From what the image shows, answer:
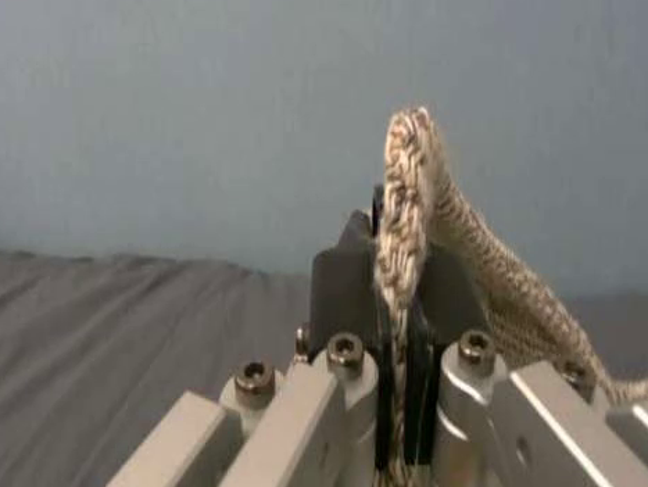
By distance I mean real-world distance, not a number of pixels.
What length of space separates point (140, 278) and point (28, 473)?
0.870 feet

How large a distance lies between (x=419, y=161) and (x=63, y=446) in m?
0.445

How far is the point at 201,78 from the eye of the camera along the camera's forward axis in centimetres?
61.7

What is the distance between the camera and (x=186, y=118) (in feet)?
2.106

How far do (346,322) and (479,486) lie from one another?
1.48 inches

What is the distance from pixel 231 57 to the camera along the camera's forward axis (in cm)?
59.8

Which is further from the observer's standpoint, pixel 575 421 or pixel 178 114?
pixel 178 114

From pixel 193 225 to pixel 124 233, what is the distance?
0.130 m

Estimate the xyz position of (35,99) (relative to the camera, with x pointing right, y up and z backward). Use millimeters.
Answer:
(-441, 166, -698)

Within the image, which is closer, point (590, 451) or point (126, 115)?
point (590, 451)

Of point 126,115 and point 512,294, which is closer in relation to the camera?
point 512,294

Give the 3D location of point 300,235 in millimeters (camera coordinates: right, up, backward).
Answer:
(-33, 9, -654)

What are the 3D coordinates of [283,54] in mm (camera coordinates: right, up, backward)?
(-51, 181, -579)

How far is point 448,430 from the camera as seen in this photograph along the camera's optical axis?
9.1cm

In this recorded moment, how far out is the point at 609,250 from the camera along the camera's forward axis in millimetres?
548

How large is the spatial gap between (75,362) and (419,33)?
1.600 feet

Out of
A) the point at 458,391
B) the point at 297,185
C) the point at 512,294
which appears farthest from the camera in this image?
the point at 297,185

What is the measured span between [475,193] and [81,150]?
1.928ft

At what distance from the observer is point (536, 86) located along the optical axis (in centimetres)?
51.5

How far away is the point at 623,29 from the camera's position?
18.73 inches

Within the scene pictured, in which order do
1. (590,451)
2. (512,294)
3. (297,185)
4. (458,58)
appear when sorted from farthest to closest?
(297,185), (458,58), (512,294), (590,451)

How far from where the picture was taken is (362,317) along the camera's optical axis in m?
0.103

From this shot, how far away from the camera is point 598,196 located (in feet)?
1.747
